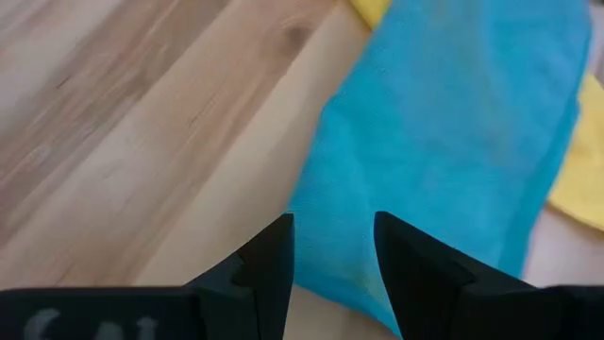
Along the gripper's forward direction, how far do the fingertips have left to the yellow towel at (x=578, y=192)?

10.3 cm

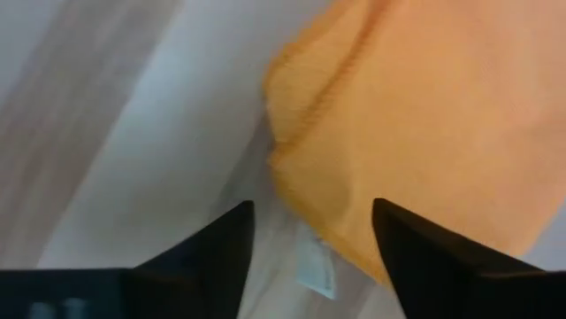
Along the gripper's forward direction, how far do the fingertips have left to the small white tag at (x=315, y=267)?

0.8 cm

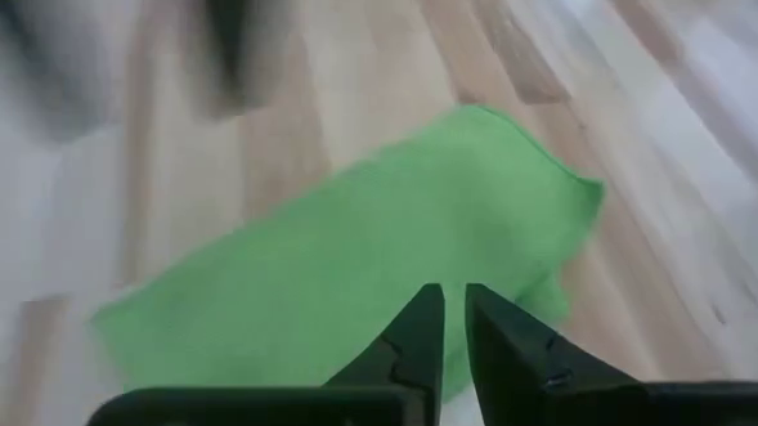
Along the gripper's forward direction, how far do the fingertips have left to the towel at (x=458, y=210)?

11.3 cm

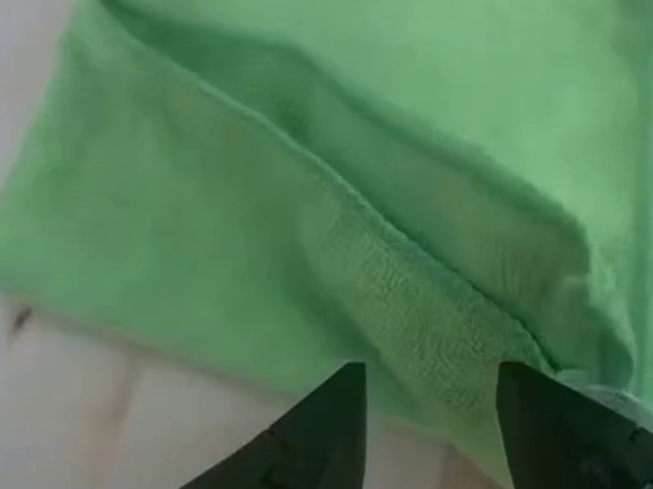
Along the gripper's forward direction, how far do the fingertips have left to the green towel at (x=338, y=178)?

5.8 cm

